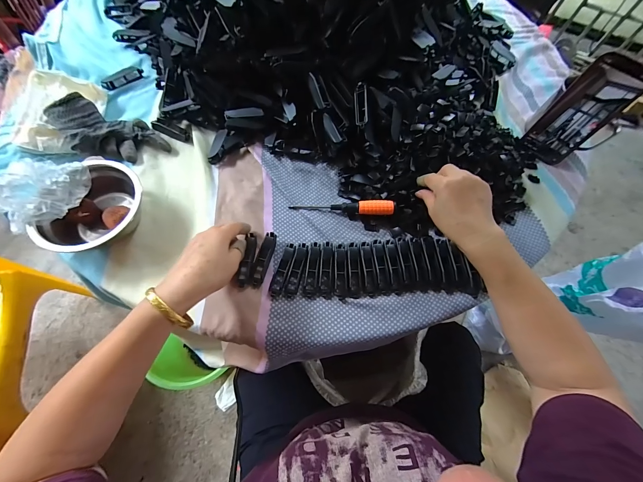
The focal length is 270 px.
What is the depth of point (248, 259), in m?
0.369
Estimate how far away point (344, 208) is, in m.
0.396
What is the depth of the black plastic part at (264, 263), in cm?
37.4
